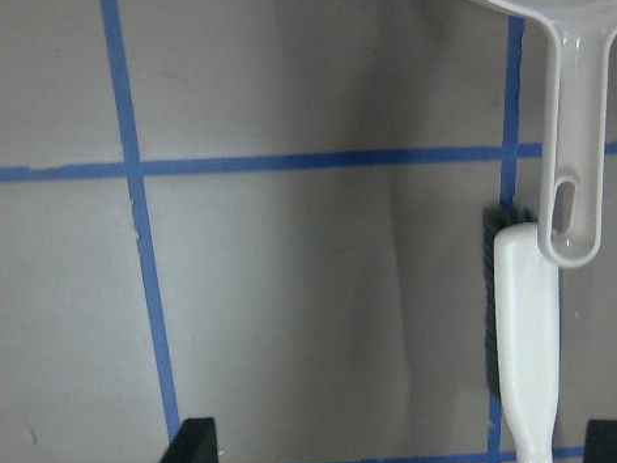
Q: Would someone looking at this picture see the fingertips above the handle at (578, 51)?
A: No.
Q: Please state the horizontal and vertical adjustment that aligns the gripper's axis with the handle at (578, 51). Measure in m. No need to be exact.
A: It's 0.10 meters to the right and 0.12 meters up in the gripper's frame.
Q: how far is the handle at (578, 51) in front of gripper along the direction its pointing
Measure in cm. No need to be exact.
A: About 19 centimeters along the axis.
